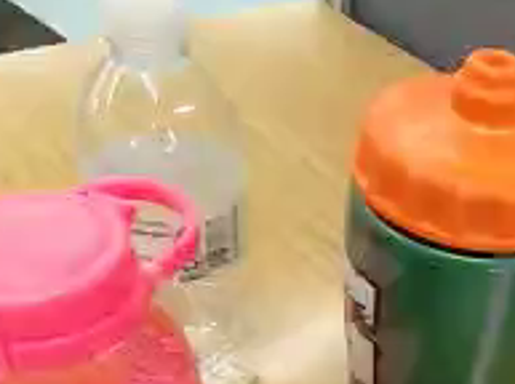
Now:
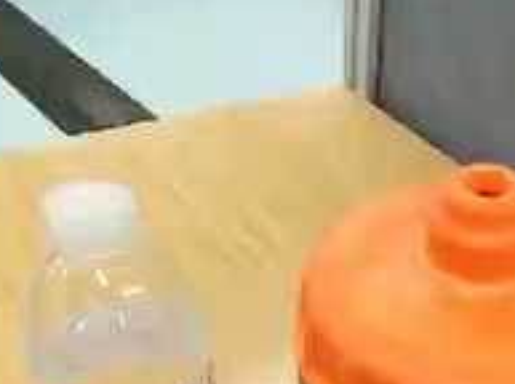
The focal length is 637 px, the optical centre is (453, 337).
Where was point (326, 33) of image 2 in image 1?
out of view
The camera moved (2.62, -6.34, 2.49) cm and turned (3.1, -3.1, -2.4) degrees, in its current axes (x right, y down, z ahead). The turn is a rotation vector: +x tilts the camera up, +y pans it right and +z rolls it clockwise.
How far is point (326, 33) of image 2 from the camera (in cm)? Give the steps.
Same point in image 1: out of view, so can't triangulate
Estimated depth ≈ 278.4 cm
